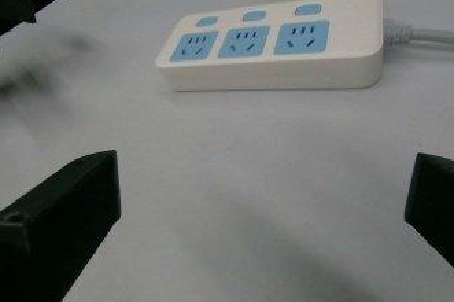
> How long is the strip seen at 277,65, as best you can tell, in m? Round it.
Around 0.18 meters, longest side.
